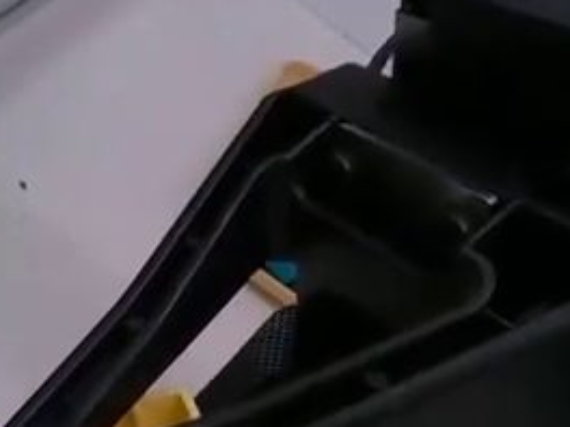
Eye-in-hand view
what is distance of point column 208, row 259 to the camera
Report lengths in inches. roughly 4.7 in
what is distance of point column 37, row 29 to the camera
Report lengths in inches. roughly 21.5 in
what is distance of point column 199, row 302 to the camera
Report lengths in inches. roughly 4.7 in
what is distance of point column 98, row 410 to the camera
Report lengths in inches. roughly 4.0 in
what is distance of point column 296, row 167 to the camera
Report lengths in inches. roughly 5.0 in
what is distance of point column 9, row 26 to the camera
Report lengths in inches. roughly 20.7 in
